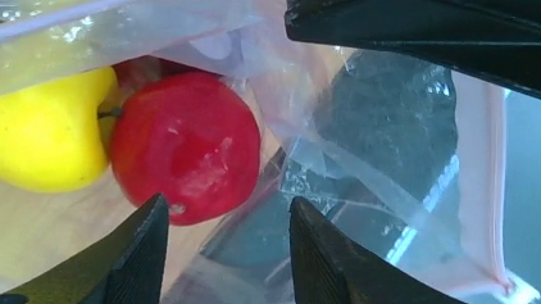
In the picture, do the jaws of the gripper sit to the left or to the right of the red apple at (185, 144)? right
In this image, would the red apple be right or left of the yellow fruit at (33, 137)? right
